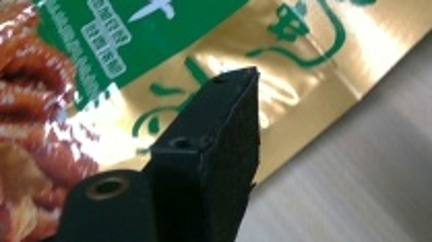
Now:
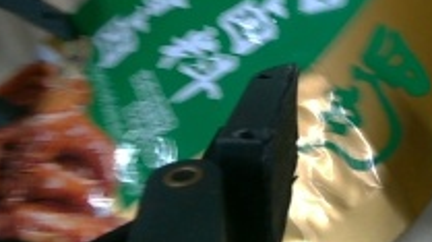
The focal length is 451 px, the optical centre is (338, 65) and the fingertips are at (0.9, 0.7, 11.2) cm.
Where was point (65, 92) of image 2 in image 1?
[7, 16]
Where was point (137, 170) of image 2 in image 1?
[95, 82]
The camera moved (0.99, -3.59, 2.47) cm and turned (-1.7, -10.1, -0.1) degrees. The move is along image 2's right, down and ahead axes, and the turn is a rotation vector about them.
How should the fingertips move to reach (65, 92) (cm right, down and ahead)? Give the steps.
Match in image 1: (7, 16)
Lens distortion: small
Without the rotation = (7, 16) rotated by (1.7, 10.1, 0.1) degrees = (116, 8)
Disparity in y = 8 - 92 = -84 px
Pixels from centre = 8 - 65 = -57 px
Depth = (focal length * move down - pixels from centre * move ahead) / disparity = (451 * (-3.59) - (-57) * 2.47) / (-84) = (-1619.09 - (-140.79)) / (-84) = -1478.3 / (-84) = 17.6 cm
Right of the camera: about -10.8 cm
Down from the camera: about 1.0 cm
From the fingertips = (right, down, depth) - fingertips = (-10.8, 1.0, 17.6) - (0.9, 0.7, 11.2) = (-11.7, 0.3, 6.4) cm
Between the fingers? no
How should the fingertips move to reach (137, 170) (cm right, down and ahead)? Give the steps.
Match in image 1: (95, 82)
Lens distortion: small
Without the rotation = (95, 82) rotated by (1.7, 10.1, 0.1) degrees = (190, 67)
Disparity in y = 67 - 170 = -103 px
Pixels from centre = 67 - 65 = 2 px
Depth = (focal length * move down - pixels from centre * move ahead) / disparity = (451 * (-3.59) - 2 * 2.47) / (-103) = (-1619.09 - 4.94) / (-103) = -1624.03 / (-103) = 15.8 cm
Right of the camera = (x - centre x) * depth / focal length = (137 - 338) * 15.8 / 451 = -7.0 cm
Down from the camera = (y - centre y) * depth / focal length = (170 - 65) * 15.8 / 451 = 3.7 cm
From the fingertips = (right, down, depth) - fingertips = (-7.0, 3.7, 15.8) - (0.9, 0.7, 11.2) = (-7.9, 3.0, 4.6) cm
Between the fingers? no
